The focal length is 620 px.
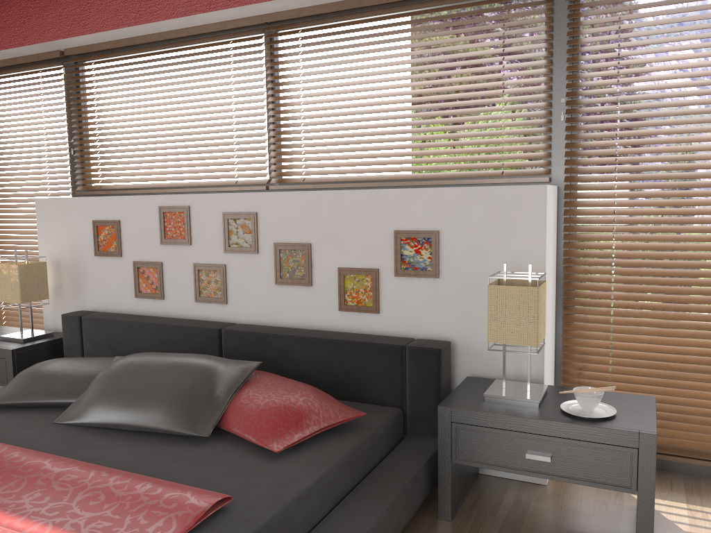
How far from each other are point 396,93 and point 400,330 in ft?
3.65

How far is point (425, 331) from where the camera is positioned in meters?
2.65

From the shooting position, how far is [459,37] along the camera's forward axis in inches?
108

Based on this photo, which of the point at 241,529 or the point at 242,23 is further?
the point at 242,23

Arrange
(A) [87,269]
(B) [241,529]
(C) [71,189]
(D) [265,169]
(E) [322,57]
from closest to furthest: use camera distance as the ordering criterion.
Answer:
(B) [241,529] < (E) [322,57] < (D) [265,169] < (A) [87,269] < (C) [71,189]

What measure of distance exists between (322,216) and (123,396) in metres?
1.13

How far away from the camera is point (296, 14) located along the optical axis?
9.98ft

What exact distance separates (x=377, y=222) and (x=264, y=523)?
4.65 feet

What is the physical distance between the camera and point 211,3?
306 centimetres

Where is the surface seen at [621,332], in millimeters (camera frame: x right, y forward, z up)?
(1106, 2563, -273)

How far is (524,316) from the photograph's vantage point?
216 centimetres

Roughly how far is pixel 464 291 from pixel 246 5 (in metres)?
1.74

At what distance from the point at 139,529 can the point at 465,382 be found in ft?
4.45

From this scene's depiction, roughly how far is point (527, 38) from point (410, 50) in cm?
55

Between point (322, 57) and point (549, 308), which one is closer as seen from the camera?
point (549, 308)

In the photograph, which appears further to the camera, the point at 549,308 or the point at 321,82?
the point at 321,82

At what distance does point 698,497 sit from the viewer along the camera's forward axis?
7.71ft

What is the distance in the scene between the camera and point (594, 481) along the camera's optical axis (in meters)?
1.98

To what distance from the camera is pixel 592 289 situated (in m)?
2.60

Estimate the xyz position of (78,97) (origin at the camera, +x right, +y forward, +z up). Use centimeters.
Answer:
(-172, 382, 105)

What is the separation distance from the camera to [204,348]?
2.94 meters

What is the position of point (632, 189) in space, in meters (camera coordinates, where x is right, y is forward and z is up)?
(1.15, 2.55, 0.32)

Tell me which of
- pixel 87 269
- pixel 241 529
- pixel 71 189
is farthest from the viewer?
pixel 71 189
